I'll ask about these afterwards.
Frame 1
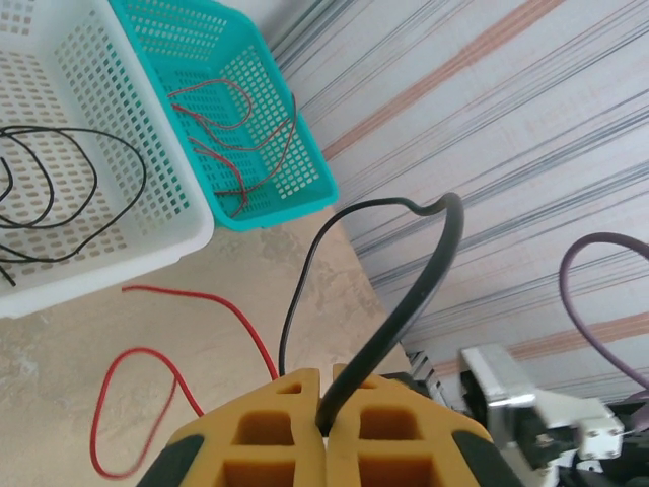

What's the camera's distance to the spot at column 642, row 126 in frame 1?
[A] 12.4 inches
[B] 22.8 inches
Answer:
B
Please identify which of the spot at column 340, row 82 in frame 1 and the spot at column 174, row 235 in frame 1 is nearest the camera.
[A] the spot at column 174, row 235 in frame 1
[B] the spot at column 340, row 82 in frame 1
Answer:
A
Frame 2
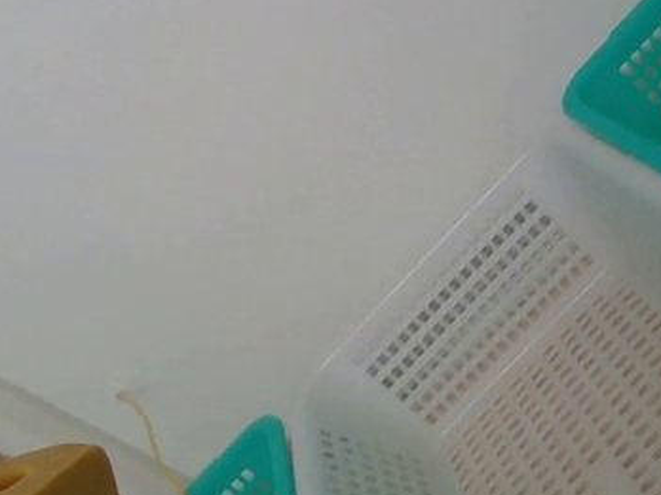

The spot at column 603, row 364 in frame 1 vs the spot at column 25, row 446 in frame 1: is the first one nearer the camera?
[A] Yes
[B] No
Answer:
B
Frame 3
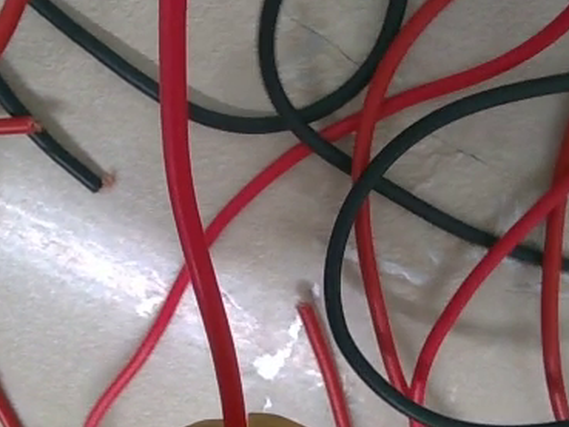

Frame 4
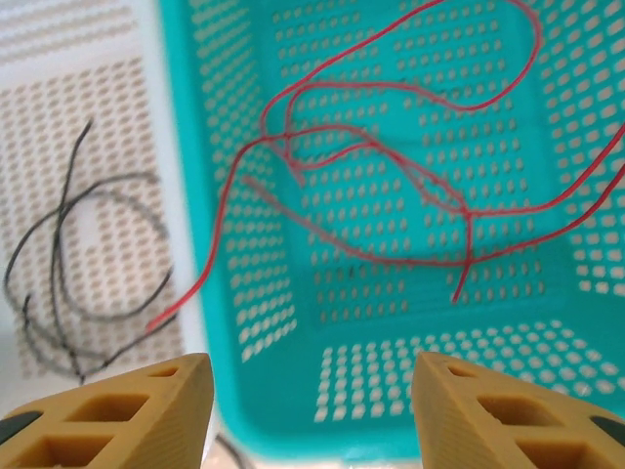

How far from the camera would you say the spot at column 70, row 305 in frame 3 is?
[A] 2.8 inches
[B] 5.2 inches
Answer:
B
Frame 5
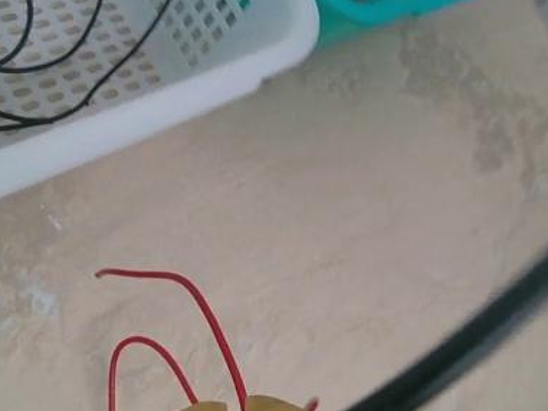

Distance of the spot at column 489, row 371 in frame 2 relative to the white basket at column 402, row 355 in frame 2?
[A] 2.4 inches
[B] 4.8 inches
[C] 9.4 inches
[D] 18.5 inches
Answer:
A
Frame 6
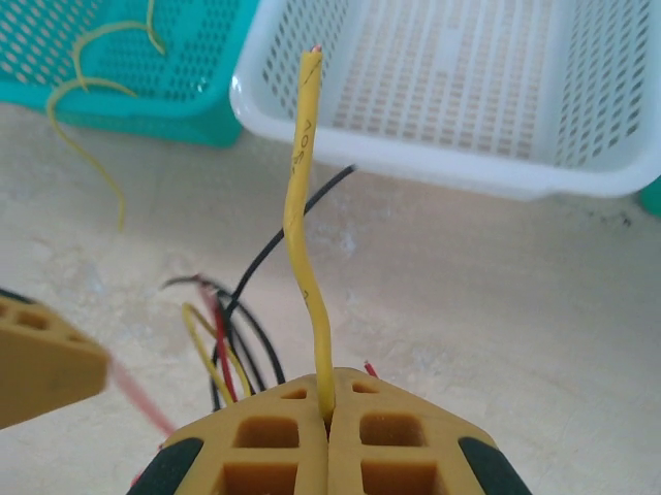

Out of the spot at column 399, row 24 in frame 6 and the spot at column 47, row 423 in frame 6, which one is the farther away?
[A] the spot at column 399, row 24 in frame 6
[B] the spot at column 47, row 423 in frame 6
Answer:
A
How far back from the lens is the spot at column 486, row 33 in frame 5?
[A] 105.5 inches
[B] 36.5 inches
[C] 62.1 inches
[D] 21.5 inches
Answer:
D
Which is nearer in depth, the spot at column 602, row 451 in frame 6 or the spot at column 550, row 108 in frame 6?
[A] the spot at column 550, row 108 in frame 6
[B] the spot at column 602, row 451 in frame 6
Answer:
B
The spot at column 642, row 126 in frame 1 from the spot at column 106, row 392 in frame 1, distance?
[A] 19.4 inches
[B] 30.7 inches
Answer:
B
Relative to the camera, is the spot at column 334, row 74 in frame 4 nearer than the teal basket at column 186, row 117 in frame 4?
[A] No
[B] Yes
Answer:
A
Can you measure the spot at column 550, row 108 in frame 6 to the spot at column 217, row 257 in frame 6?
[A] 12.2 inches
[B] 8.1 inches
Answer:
A
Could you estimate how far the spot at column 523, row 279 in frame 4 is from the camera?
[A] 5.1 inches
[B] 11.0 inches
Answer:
B
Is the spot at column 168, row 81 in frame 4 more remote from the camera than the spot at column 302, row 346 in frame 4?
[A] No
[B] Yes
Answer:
A
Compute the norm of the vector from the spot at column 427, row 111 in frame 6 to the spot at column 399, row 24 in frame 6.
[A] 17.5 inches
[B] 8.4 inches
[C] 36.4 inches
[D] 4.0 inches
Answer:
D
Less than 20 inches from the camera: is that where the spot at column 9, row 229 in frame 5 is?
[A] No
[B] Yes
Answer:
B
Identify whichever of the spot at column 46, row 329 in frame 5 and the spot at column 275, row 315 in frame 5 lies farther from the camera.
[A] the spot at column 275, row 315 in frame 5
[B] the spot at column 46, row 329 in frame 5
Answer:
A
